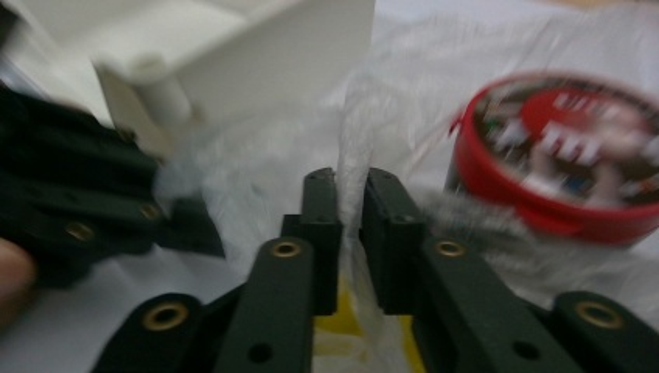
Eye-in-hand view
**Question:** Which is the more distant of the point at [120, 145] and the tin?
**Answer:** the point at [120, 145]

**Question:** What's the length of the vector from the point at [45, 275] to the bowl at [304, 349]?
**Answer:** not in view

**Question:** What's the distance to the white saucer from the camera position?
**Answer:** not in the image

